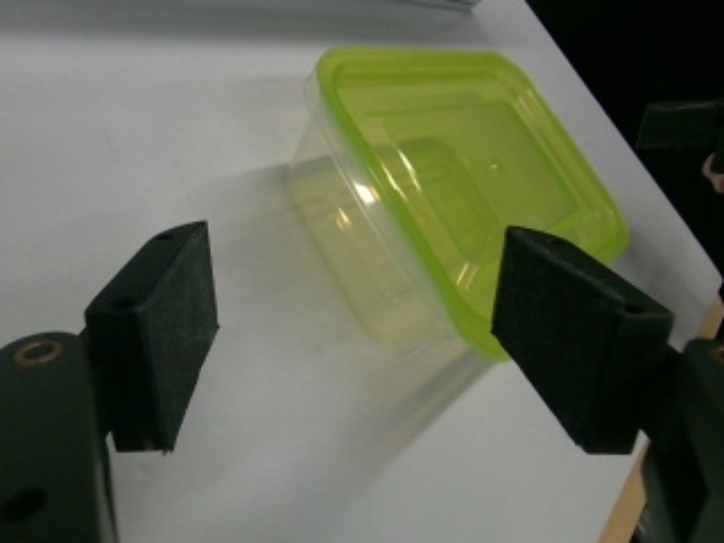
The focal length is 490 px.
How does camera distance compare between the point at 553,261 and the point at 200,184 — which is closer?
the point at 553,261

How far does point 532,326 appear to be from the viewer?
9.9cm

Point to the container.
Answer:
(444, 179)

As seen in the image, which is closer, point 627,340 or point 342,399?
point 627,340

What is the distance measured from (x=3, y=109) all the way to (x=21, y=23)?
0.038m

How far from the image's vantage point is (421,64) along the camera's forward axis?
0.201 meters

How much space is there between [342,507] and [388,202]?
0.092 m

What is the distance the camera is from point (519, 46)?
0.436m

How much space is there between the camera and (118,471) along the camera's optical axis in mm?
113

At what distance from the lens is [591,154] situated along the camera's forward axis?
0.420 meters

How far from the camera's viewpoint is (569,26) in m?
0.579

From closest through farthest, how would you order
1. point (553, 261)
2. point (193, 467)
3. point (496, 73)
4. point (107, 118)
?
point (553, 261)
point (193, 467)
point (107, 118)
point (496, 73)

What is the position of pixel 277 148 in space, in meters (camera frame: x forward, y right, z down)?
(0.198, -0.035, -0.050)

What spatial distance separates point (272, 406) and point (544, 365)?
0.274 ft

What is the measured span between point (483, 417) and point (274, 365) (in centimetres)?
9.5

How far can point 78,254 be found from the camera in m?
0.130

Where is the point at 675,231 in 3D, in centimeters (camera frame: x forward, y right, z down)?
(46.0, 27.9, -3.5)

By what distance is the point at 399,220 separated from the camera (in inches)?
5.57
